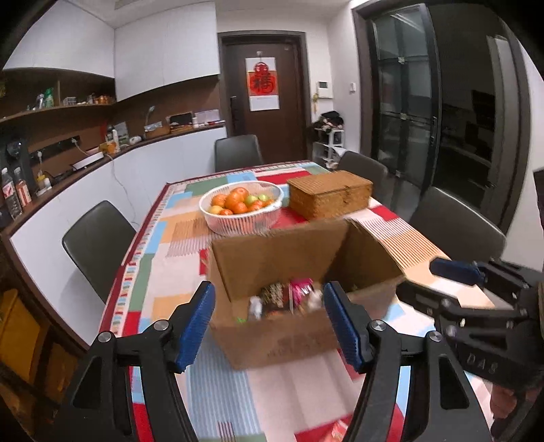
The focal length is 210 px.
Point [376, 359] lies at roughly 6 cm from the camera.
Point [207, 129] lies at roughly 169 cm from the camera.
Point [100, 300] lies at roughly 84 cm from the camera.
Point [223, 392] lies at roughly 24 cm from the camera.
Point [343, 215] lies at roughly 63 cm from the camera.
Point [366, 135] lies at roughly 169 cm from the camera.
